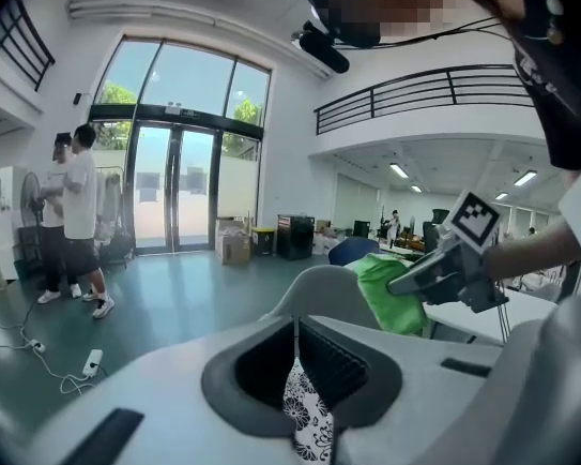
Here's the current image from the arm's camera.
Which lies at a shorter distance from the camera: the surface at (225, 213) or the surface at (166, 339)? the surface at (166, 339)
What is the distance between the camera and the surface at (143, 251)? approx. 2.20 meters
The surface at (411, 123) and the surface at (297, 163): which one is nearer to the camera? the surface at (411, 123)
